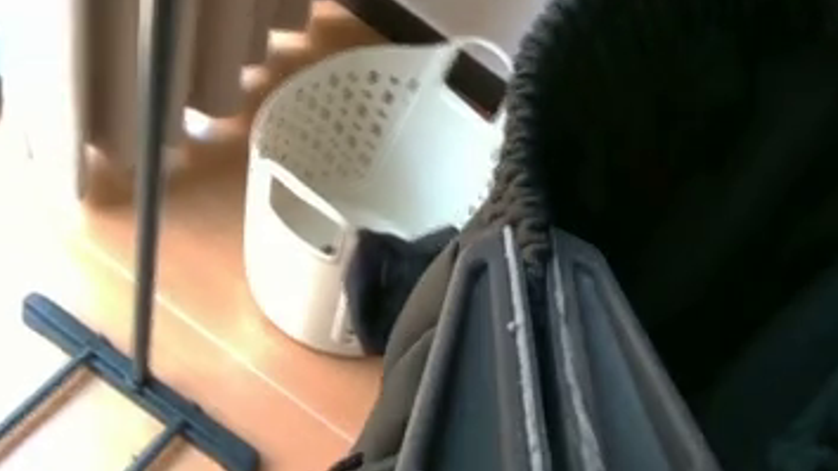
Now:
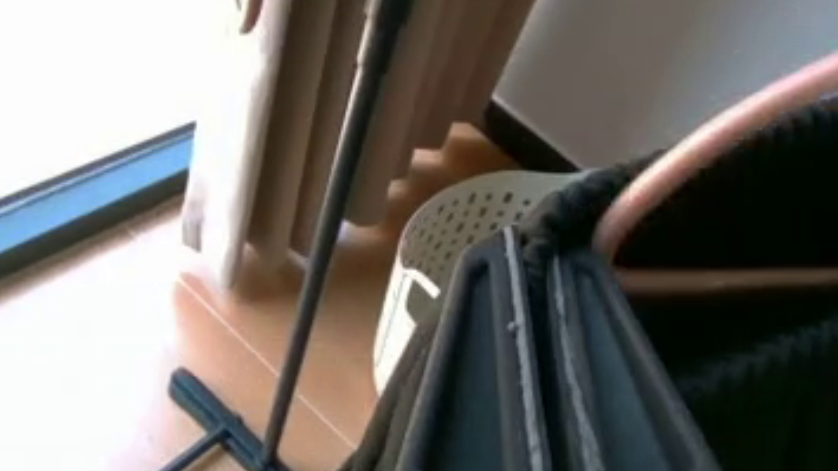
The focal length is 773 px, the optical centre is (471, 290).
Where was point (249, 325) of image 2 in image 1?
[107, 236]
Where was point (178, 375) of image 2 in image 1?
[31, 300]
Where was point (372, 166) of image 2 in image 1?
[219, 52]
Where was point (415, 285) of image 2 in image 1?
[276, 182]
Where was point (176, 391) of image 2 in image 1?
[31, 317]
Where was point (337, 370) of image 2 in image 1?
[207, 274]
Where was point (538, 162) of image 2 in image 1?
[407, 35]
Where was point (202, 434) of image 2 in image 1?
[65, 359]
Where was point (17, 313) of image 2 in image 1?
out of view
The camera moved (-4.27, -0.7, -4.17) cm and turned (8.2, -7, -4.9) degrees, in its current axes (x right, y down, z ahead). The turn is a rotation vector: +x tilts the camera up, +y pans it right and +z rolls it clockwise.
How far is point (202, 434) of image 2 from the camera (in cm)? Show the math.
Match in image 1: (65, 359)
Lens distortion: small
Corrected for the turn = (65, 359) rotated by (-8.2, 7, 4.9) degrees = (163, 436)
Disparity in x = 163 − 202 = -39 px
Pixels from centre = 163 − 471 = -308 px
Depth = (focal length × move right − pixels from centre × move ahead) ÷ disparity = (773 × (-4.27) − (-308) × (-4.17)) ÷ (-39) = (-3300.71 − 1284.36) ÷ (-39) = -4585.07 ÷ (-39) = 117.6 cm
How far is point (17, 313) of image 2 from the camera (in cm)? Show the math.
Match in image 1: out of view, so can't triangulate
Depth by eye ≈ 119.1 cm
